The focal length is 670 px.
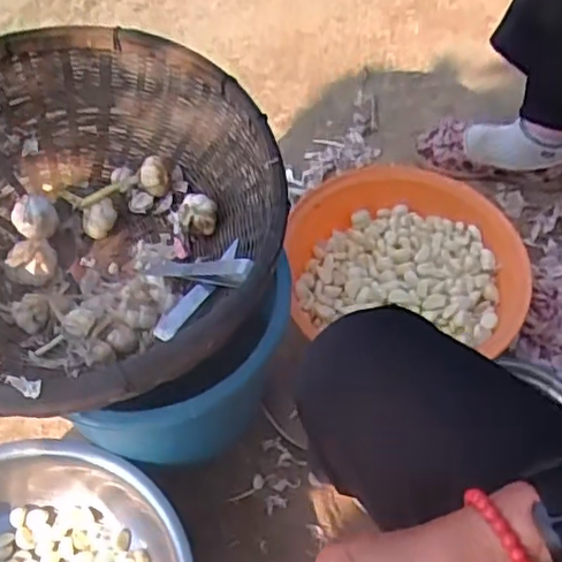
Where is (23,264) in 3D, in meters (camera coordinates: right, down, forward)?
(-0.254, -0.017, 0.645)

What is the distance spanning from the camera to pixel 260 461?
2.745 ft

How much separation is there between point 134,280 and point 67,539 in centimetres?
34.2

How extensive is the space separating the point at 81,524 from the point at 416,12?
0.903 metres

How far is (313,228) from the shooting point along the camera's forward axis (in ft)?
3.088

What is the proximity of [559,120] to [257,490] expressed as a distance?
23.94 inches

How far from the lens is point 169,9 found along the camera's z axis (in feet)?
4.294

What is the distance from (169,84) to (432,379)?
42.2 cm

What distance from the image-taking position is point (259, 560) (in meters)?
0.760

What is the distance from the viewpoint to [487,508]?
1.140 feet

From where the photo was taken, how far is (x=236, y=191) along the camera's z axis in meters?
0.692

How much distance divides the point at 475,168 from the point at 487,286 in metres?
0.207

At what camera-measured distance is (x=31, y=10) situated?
4.727 ft

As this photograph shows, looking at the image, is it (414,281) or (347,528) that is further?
(414,281)

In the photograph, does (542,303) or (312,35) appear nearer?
(542,303)

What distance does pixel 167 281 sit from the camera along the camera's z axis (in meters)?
0.649

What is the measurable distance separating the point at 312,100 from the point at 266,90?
0.255 ft

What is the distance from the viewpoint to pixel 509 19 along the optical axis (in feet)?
2.828

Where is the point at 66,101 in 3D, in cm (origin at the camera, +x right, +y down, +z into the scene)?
(-23.3, -19.2, 73.1)

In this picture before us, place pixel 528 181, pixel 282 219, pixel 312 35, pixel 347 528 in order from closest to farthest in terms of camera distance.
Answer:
pixel 282 219 < pixel 347 528 < pixel 528 181 < pixel 312 35

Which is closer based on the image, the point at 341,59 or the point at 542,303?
the point at 542,303

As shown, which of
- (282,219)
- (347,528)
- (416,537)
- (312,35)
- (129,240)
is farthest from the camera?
(312,35)

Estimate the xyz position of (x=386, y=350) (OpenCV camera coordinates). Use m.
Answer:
(0.073, 0.050, 0.480)
